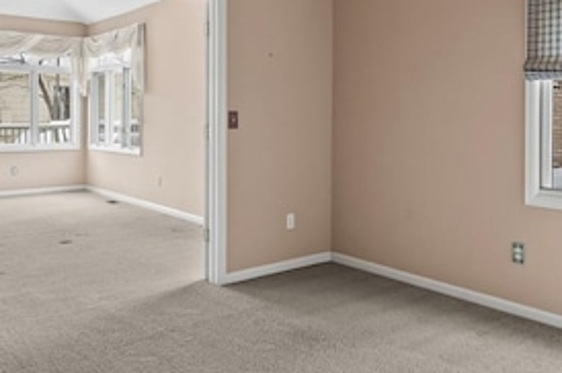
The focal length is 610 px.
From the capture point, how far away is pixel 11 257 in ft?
16.5

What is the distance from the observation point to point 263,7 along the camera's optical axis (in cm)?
428

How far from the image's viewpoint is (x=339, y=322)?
3.59 metres

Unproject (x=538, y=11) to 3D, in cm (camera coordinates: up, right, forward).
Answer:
(99, 145, 336)

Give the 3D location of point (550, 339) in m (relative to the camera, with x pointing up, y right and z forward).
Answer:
(-0.79, 1.43, 3.34)

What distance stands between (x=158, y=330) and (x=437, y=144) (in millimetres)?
2094

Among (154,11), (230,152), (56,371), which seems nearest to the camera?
(56,371)

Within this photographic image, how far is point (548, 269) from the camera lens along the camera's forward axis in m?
3.52

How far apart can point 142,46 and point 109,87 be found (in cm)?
144

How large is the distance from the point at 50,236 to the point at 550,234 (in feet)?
14.4

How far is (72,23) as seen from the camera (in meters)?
8.81

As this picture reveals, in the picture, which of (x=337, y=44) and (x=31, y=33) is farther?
(x=31, y=33)

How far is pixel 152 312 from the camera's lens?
3735 mm

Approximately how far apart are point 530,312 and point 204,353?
1.89m

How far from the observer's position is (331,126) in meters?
4.82

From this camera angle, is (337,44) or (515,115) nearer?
(515,115)

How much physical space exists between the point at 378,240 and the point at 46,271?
247 cm

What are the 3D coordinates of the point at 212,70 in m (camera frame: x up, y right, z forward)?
(0.81, -0.47, 4.14)

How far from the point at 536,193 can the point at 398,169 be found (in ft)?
3.33

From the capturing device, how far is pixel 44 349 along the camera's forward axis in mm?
3165

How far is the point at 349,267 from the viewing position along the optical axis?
4.75 metres

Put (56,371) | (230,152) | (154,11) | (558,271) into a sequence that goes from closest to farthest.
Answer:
(56,371) < (558,271) < (230,152) < (154,11)

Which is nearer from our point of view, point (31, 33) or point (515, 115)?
point (515, 115)
